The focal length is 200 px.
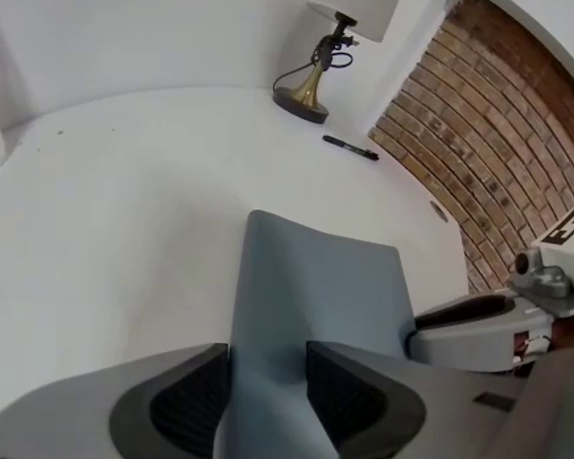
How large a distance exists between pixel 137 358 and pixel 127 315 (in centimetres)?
2.4

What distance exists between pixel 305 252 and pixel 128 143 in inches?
8.05

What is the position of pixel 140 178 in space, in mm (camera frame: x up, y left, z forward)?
(45, 123, 142)

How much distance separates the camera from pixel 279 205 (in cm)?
19.1

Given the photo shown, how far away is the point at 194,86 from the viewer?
0.304 meters

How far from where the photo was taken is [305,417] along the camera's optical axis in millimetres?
84

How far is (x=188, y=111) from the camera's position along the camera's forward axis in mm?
239

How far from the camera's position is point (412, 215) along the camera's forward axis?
1.085 ft

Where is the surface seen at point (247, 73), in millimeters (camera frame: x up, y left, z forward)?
(343, 79, 370)

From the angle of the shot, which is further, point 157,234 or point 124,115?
point 124,115

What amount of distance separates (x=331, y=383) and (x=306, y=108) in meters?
0.452

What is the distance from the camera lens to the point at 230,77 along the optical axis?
346 millimetres

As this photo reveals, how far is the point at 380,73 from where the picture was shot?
0.522m

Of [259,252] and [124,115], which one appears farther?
[124,115]

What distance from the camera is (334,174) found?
0.284 metres

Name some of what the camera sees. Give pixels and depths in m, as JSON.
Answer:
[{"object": "cover", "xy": [319, 285], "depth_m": 0.128}]

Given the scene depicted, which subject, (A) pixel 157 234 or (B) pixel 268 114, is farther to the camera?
(B) pixel 268 114

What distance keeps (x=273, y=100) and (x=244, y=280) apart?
427 mm
